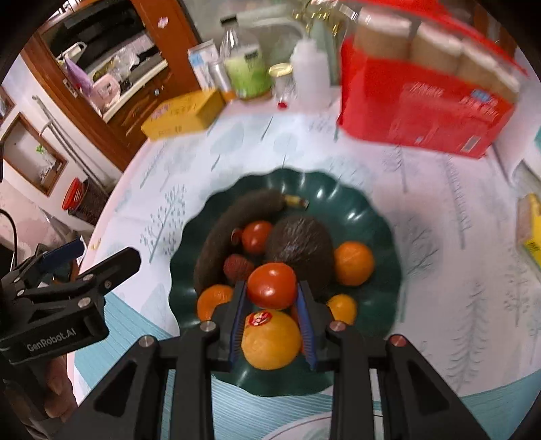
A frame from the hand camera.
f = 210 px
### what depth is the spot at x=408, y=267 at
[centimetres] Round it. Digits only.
18

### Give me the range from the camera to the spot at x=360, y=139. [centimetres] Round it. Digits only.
26

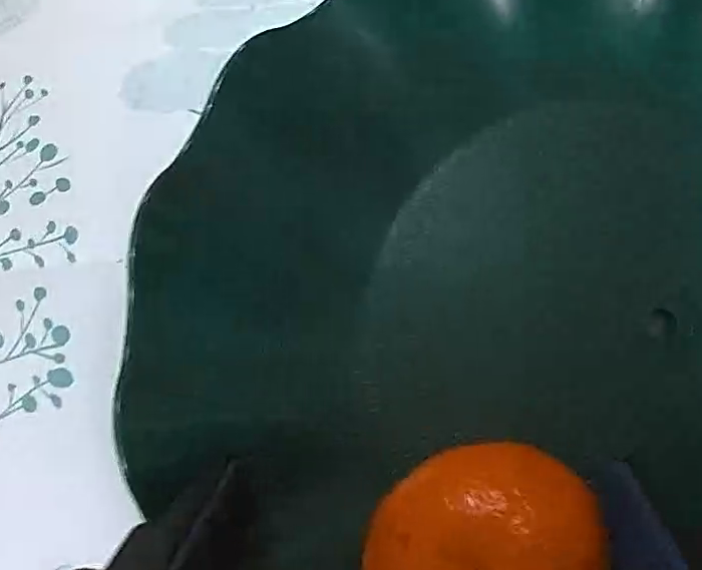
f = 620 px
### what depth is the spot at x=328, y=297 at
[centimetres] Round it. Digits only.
14

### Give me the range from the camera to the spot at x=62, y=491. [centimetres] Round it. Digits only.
14

